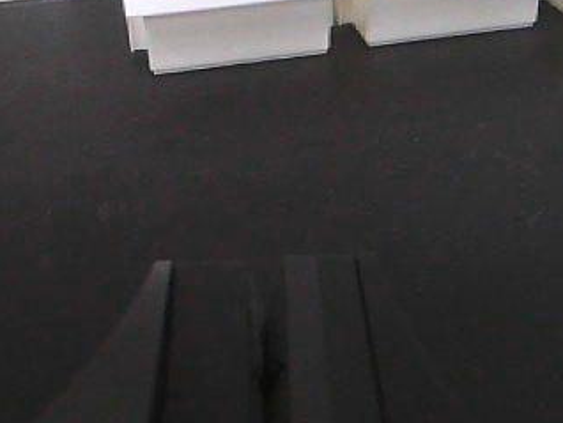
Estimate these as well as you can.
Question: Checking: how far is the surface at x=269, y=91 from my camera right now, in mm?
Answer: 593

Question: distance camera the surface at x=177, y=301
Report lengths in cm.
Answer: 10.5

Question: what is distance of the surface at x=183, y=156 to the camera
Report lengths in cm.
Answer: 52.4

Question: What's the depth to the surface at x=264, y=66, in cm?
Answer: 62.9

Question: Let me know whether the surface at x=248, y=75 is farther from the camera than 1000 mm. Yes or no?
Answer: no

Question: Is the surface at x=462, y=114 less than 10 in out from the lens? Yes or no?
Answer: no

